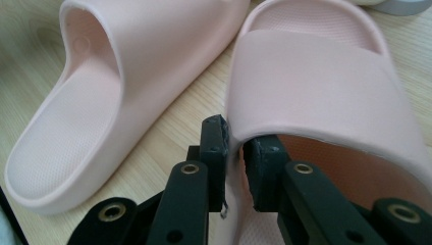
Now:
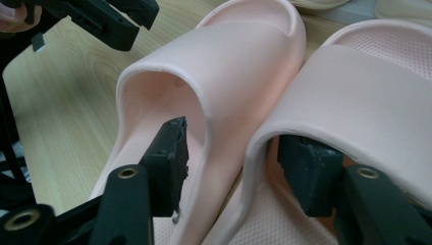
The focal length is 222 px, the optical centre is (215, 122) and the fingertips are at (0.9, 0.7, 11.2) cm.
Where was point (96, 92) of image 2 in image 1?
[41, 57]
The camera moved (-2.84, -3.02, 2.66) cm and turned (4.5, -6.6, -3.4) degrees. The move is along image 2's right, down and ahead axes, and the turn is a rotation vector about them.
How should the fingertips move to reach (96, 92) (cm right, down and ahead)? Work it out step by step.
In image 1: (41, 57)
Lens distortion: small
Without the rotation = (41, 57) rotated by (-4.5, 6.6, 3.4) degrees = (85, 71)
Shift in y = 71 - 92 = -21 px
Pixels from centre = 71 - 122 = -51 px
Depth = (focal length * move down - pixels from centre * move ahead) / shift = (222 * (-3.02) - (-51) * 2.66) / (-21) = (-670.44 - (-135.66)) / (-21) = -534.78 / (-21) = 25.5 cm
Right of the camera = (x - centre x) * depth / focal length = (96 - 215) * 25.5 / 222 = -13.7 cm
Down from the camera = (y - centre y) * depth / focal length = (92 - 122) * 25.5 / 222 = -3.4 cm
Offset = (right, down, depth) - fingertips = (-13.7, -3.4, 25.5) - (0.9, 0.7, 11.2) = (-14.6, -4.1, 14.3) cm
Between the fingers? no
